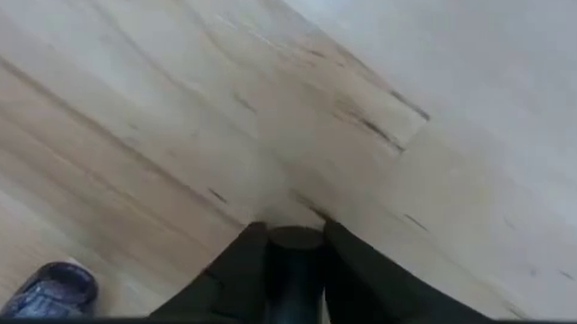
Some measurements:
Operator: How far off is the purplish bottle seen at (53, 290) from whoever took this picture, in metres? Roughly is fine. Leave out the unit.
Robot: 0.09
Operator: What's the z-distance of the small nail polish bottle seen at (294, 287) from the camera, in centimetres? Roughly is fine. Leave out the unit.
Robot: 9
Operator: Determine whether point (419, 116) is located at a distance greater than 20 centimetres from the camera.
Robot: No.
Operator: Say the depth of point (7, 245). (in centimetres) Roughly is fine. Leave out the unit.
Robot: 10
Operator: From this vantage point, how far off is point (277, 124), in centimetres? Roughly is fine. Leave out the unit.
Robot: 9
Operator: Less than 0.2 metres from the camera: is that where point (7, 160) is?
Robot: Yes.
